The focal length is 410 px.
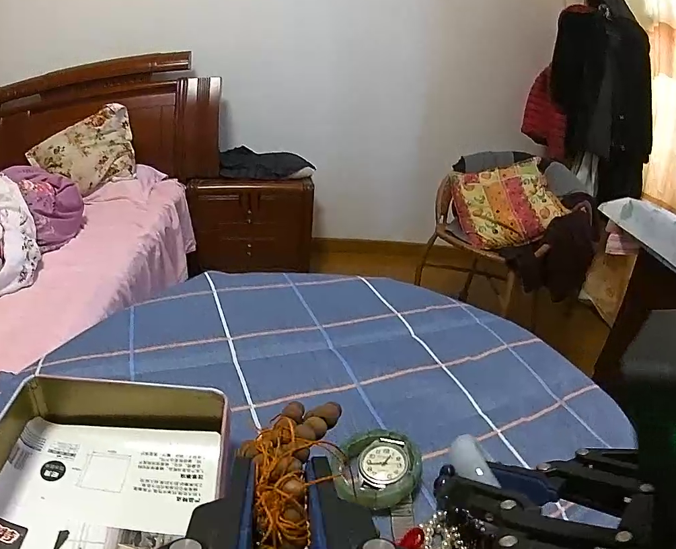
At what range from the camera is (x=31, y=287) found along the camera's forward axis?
74.8 centimetres

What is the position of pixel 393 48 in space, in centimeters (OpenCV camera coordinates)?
(31.9, -118.4, 191.8)

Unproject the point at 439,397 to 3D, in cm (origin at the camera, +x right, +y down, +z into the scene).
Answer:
(8.9, 10.1, 33.7)

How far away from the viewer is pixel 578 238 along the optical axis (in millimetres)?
1235

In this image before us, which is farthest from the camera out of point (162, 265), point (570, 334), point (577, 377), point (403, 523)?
point (570, 334)

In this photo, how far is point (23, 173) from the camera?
3.296 ft

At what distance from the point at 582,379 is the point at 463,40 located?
2148mm

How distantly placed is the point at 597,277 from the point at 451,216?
1.132m

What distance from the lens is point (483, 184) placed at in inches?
60.59

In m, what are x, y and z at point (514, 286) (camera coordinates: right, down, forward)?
(0.589, 0.015, 1.302)

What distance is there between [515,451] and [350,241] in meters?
2.031

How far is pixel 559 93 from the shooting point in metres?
1.642

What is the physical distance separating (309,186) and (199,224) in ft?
1.603

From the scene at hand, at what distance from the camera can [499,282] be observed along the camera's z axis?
1.474 meters

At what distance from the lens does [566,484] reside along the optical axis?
171 millimetres

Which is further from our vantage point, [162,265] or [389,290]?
[162,265]

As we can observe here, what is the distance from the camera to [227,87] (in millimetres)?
1837

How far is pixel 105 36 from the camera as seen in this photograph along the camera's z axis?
5.145ft

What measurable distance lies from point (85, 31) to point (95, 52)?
0.471ft

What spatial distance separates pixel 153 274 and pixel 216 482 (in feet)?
3.236

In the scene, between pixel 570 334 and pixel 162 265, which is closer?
pixel 162 265

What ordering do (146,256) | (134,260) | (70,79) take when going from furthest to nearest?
1. (70,79)
2. (146,256)
3. (134,260)

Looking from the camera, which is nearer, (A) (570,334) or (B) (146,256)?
(B) (146,256)
